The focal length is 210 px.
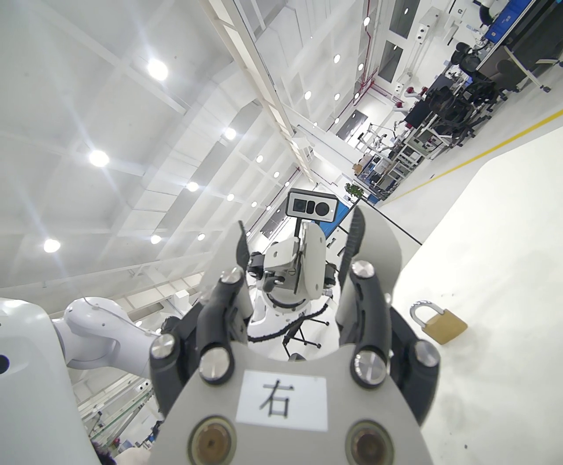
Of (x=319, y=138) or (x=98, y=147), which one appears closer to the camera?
(x=98, y=147)

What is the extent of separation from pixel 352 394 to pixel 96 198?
4.516m

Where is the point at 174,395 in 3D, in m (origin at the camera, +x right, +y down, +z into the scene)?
(-0.036, 0.055, 0.063)

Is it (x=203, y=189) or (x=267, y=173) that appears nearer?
(x=203, y=189)

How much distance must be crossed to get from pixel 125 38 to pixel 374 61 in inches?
257.22

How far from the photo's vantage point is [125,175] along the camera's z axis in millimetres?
3277

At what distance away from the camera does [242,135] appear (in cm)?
479.1

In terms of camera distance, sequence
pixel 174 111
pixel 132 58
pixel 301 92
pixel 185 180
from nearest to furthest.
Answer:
pixel 132 58, pixel 174 111, pixel 185 180, pixel 301 92

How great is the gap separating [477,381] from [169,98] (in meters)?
3.941

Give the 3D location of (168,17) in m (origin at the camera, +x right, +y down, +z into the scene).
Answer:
(-1.535, -2.658, 2.444)

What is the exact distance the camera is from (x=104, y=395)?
444.9 centimetres

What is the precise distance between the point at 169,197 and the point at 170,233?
3.663ft

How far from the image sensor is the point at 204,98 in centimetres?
334.9

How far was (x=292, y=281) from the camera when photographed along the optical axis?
25.2 cm

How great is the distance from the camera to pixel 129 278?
15.571 feet

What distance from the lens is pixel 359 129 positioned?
20.464 feet

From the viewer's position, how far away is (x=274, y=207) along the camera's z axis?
7.100m
